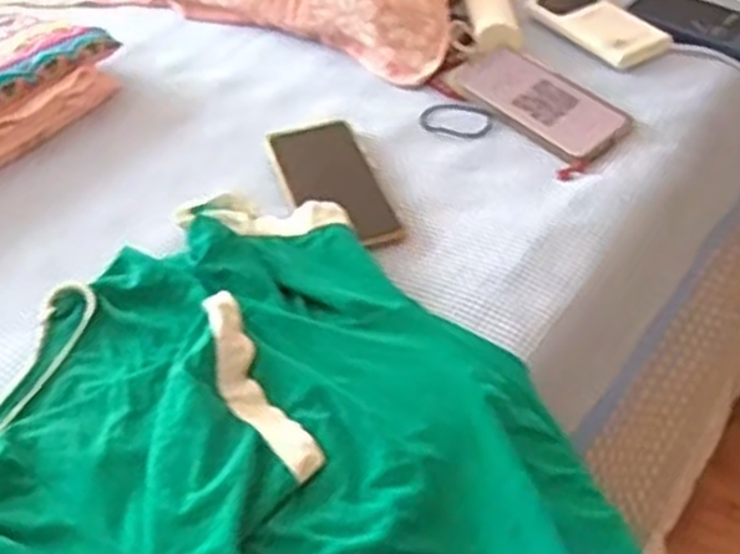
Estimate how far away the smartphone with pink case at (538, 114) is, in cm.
82.6
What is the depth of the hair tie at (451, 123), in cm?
82.5
